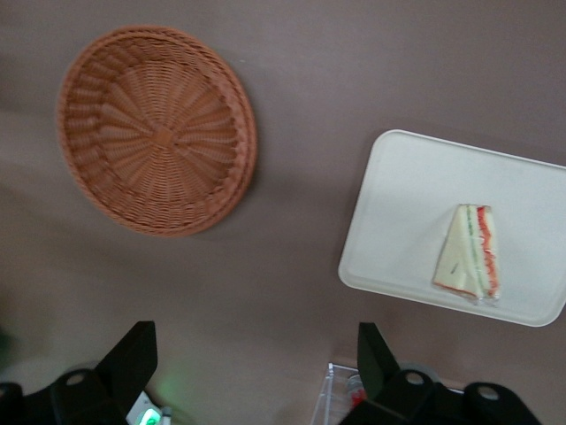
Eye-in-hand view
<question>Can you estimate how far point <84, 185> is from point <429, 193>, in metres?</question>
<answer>0.531 m</answer>
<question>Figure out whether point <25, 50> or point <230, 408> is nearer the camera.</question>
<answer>Point <25, 50></answer>
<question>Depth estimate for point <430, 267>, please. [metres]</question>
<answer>0.573 m</answer>
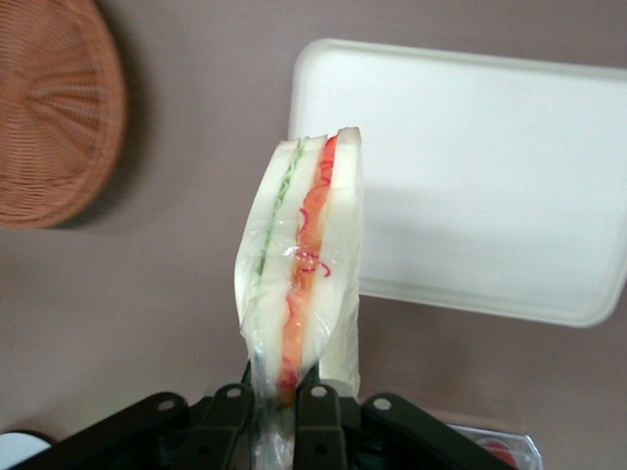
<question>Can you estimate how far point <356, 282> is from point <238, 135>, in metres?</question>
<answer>0.313 m</answer>
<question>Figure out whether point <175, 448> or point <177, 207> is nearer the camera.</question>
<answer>Point <175, 448></answer>
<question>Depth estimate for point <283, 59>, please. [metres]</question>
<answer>0.394 m</answer>
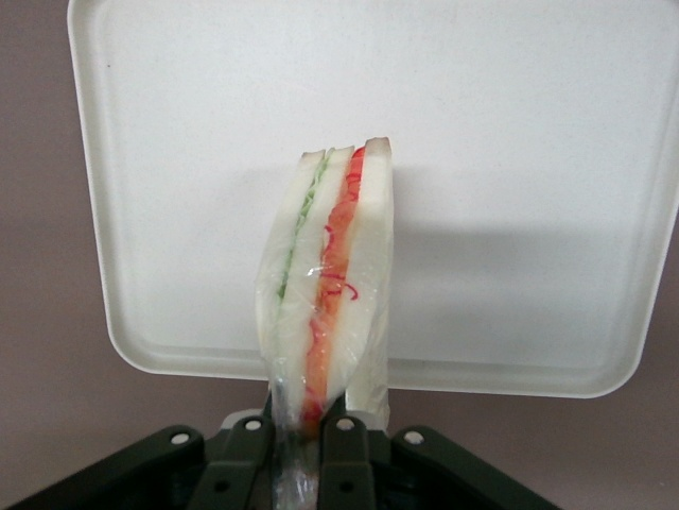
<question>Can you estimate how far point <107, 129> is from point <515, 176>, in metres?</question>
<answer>0.273 m</answer>
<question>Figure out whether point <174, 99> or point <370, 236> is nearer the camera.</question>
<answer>Point <370, 236></answer>
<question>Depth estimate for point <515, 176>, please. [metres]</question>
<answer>0.268 m</answer>
